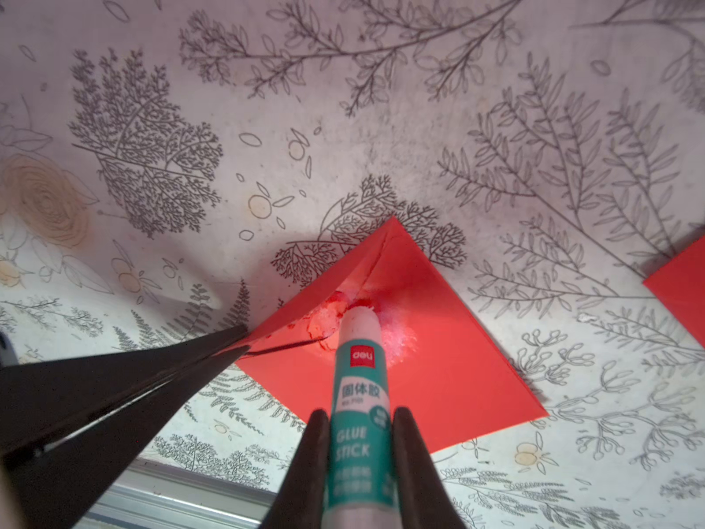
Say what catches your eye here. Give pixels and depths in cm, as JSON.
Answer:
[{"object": "floral table", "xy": [398, 114], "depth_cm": 9.5}, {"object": "glue stick", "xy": [358, 381], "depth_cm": 9.0}]

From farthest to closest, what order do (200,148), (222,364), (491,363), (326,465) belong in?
(491,363) → (222,364) → (200,148) → (326,465)

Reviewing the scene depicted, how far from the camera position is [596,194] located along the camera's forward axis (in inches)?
4.14

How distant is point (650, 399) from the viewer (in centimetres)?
16.1

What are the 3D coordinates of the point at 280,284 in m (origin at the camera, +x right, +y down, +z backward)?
(-0.032, 0.008, -0.132)

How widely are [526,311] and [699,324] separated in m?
0.079

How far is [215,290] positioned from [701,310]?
21.7 centimetres

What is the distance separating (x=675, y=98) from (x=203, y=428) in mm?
269

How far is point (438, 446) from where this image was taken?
0.190 m

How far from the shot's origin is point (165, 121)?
0.326 feet

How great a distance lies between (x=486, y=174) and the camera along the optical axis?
10.3 cm

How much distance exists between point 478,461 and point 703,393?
0.417 ft

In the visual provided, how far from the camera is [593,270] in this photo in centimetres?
12.2

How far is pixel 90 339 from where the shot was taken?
6.22 inches

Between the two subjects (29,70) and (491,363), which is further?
(491,363)

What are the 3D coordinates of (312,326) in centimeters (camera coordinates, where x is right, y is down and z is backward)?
(-1.9, 2.7, -14.0)

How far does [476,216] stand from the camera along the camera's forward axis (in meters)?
0.112

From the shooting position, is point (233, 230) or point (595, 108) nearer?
point (595, 108)
